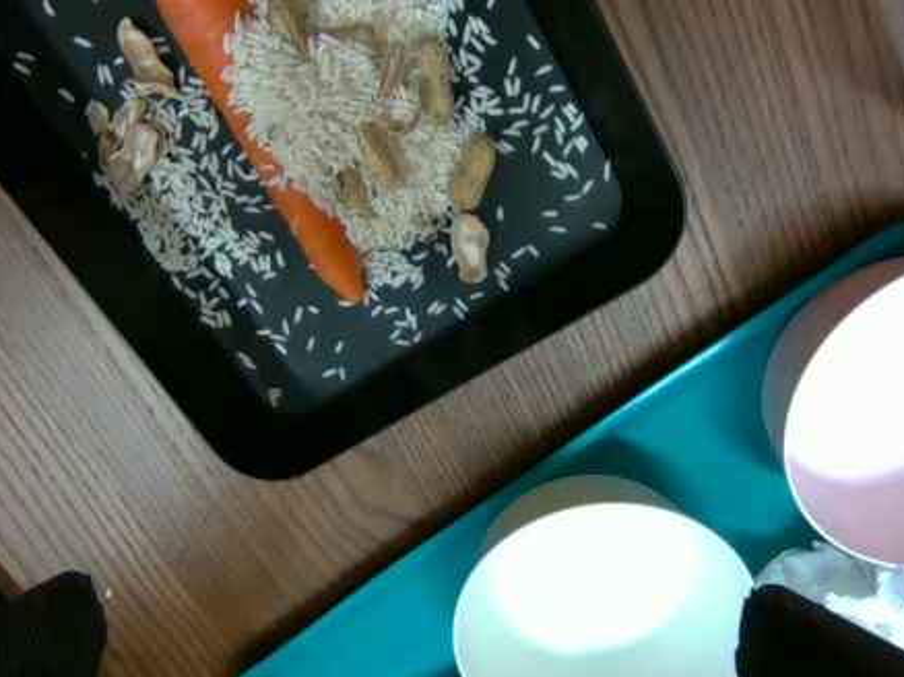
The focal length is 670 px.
- how do i move the hand so it points straight at the white bowl near (597, 620), left/right and up/down
Use a full sentence.
- You point straight at the white bowl near (597, 620) after moving 8.1 centimetres right and 16.5 centimetres down.
- Operator check: the carrot left or right of TCP? Use a full sentence.
- With respect to the fingers, the carrot is located on the left.
- As viewed from the wrist camera, by how much is the carrot above or below the gripper's line? Use a full sentence.
- On the wrist cam picture, the carrot is away from where the fingers aim, vertically, by 7.5 centimetres up.
